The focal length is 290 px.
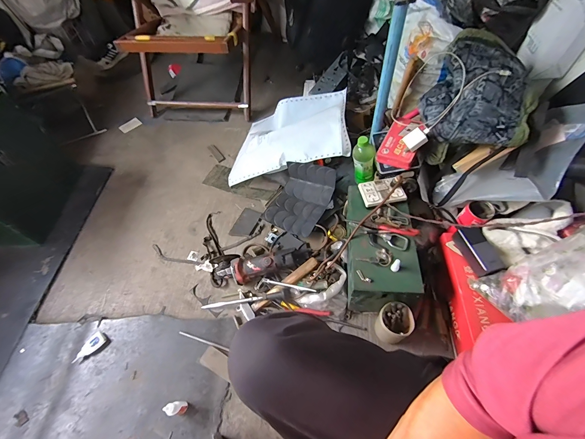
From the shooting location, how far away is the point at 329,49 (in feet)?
4.001

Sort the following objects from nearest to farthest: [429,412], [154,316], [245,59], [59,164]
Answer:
[429,412], [154,316], [59,164], [245,59]

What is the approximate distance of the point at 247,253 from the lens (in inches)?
35.37

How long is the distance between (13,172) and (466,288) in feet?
4.209

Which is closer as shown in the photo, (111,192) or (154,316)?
(154,316)

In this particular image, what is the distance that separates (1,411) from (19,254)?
1.461 ft

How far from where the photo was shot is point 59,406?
0.696 m

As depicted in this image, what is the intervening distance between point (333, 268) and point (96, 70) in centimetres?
145.1

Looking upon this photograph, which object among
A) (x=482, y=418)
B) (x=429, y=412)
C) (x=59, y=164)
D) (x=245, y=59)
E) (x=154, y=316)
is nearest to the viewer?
(x=482, y=418)

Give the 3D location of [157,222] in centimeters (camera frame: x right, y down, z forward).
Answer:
(-46.1, 1.0, 98.8)

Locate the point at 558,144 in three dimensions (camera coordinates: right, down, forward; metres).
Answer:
(0.602, -0.171, 0.652)

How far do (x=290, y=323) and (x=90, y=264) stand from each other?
0.839m

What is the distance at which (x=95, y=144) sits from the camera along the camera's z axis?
1.177 meters

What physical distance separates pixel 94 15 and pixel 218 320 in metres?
1.513

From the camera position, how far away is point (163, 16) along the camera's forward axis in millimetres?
1159

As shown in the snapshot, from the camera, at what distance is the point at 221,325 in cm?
79.0

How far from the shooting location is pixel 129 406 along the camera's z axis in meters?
0.684

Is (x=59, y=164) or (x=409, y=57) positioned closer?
(x=409, y=57)

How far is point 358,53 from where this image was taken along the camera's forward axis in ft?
3.704

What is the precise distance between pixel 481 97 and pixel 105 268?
44.65 inches

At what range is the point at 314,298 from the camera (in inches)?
30.12

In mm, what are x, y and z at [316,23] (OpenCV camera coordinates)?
(93, -765, 1124)

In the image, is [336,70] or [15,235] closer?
[15,235]
